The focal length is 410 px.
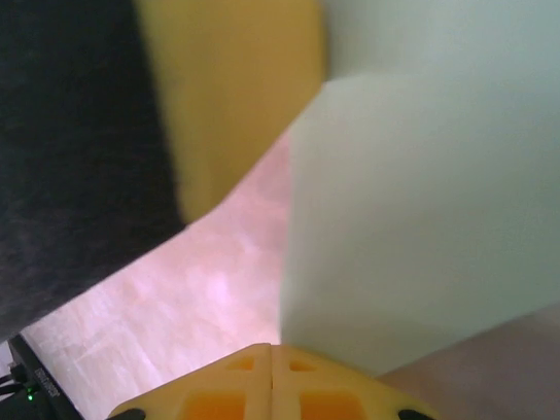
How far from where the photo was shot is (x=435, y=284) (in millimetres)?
70

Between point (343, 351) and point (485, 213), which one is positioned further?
point (343, 351)

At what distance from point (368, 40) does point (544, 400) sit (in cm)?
6.4

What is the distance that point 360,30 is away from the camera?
0.07 meters

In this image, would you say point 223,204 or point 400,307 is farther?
point 223,204

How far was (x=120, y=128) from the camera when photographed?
3.7 cm

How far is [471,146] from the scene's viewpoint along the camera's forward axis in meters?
0.06

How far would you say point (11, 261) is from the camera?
3.6 cm

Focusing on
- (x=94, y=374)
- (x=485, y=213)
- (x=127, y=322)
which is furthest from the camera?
(x=94, y=374)

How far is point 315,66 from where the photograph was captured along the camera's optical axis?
71 mm

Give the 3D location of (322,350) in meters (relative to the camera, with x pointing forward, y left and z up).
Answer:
(0.094, -0.010, -0.033)

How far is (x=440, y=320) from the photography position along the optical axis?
7.2cm

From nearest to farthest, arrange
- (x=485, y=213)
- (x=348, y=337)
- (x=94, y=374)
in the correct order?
(x=485, y=213), (x=348, y=337), (x=94, y=374)

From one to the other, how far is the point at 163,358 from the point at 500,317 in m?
0.13

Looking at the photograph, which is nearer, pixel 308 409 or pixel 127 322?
pixel 308 409

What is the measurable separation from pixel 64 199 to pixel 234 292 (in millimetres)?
81

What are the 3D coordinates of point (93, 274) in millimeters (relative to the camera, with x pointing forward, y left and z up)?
(40, 19, -6)

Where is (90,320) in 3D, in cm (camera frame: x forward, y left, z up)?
(21.6, 10.3, -6.0)

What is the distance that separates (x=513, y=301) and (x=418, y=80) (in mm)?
37

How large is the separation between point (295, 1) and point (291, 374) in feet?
0.21

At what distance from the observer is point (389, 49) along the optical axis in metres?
0.07

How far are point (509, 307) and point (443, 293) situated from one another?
10mm

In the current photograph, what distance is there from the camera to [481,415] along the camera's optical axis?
0.07 metres
